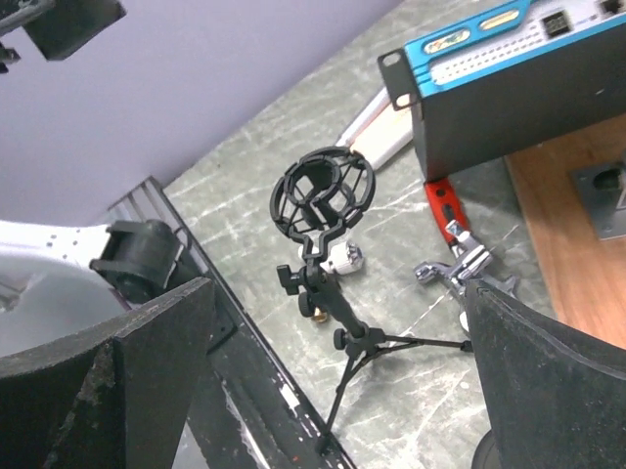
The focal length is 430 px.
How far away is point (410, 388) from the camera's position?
43.6 centimetres

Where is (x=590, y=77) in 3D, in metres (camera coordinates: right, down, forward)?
(0.231, -0.131, 0.330)

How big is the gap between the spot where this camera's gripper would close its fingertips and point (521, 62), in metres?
0.219

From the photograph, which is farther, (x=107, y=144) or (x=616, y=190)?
(x=107, y=144)

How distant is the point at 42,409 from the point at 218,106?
30.79 inches

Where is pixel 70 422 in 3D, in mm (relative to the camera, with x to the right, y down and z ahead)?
(-43, 33, 79)

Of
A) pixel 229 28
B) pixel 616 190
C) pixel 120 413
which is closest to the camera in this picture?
pixel 120 413

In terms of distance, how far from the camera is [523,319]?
0.317 ft

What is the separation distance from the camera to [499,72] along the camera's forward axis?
0.272 m

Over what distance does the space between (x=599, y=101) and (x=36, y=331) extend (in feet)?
2.719

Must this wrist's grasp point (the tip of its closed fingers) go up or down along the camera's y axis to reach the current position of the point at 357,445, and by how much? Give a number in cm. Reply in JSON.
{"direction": "down", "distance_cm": 19.6}

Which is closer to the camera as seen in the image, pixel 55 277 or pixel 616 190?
pixel 616 190

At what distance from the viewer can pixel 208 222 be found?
690mm

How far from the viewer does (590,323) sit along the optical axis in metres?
0.388

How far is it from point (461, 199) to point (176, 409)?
48.0 centimetres

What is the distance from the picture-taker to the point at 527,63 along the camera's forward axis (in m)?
0.271

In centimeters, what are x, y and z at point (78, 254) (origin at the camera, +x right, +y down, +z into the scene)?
(-26.4, 2.3, 50.6)

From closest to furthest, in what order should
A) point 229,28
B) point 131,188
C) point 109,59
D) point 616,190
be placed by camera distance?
1. point 616,190
2. point 109,59
3. point 229,28
4. point 131,188

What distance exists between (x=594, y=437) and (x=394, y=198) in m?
0.523

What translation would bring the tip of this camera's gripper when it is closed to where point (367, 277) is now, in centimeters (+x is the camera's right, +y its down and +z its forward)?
(6.0, 3.5, 37.7)

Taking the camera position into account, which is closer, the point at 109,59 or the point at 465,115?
the point at 465,115

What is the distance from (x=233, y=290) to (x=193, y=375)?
469mm

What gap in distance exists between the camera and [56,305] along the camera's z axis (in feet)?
2.334

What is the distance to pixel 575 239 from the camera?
17.18 inches

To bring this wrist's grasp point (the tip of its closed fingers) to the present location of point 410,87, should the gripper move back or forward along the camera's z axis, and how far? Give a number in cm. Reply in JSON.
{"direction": "forward", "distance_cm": 13.7}

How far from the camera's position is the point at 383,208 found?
1.880ft

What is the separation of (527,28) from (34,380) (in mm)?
314
